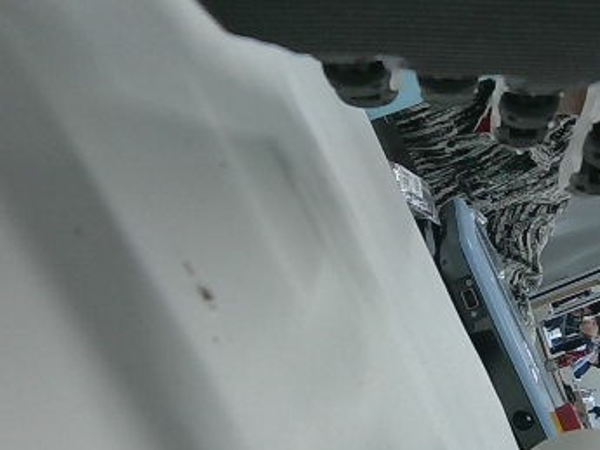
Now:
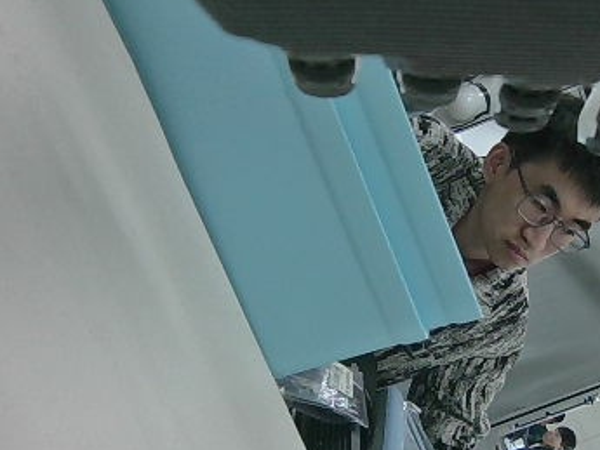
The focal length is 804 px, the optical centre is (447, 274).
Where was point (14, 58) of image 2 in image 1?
out of view
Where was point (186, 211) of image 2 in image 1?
out of view
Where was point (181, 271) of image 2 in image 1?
out of view
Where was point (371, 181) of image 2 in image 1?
out of view
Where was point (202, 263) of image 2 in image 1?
out of view
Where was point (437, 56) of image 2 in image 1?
on the gripper
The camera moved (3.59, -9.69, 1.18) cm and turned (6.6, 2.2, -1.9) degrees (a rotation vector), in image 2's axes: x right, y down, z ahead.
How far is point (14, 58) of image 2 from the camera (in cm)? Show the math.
Match in image 1: out of view, so can't triangulate
Depth by eye ≈ 28.4 cm
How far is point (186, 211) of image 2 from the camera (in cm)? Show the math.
Match in image 1: out of view, so can't triangulate
Depth by eye ≈ 40.3 cm
